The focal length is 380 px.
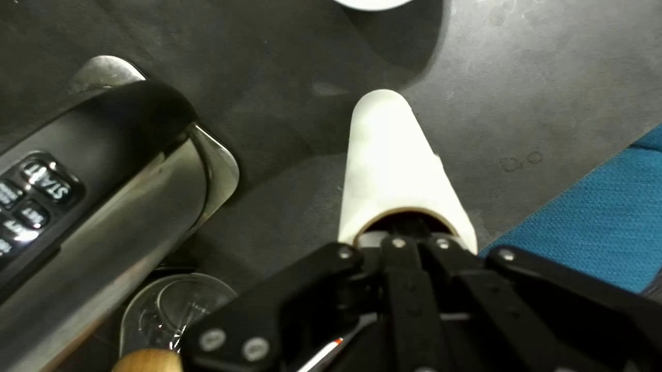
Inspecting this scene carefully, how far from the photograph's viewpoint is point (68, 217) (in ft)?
0.498

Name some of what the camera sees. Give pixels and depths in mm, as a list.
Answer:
- roll [390,160]: 165 mm

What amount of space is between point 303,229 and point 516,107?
0.224 meters

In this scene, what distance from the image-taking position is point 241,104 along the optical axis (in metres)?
0.336

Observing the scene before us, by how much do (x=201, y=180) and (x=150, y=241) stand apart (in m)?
0.085

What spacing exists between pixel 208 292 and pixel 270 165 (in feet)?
0.552

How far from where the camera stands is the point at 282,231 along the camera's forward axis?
0.389m

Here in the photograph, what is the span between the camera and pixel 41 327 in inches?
7.42

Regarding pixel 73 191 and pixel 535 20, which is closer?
pixel 73 191

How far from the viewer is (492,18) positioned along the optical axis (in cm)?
29.1

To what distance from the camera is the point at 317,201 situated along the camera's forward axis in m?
0.371

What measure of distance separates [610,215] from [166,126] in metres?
0.972

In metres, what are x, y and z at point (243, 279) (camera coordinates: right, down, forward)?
(-0.097, 0.103, 0.420)

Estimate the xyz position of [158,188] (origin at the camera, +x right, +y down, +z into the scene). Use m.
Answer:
(-0.127, 0.001, 0.279)

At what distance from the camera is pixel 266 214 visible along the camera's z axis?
382mm

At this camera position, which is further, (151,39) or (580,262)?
(580,262)

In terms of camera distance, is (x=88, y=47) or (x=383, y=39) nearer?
(x=383, y=39)

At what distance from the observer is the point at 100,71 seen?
0.321 metres
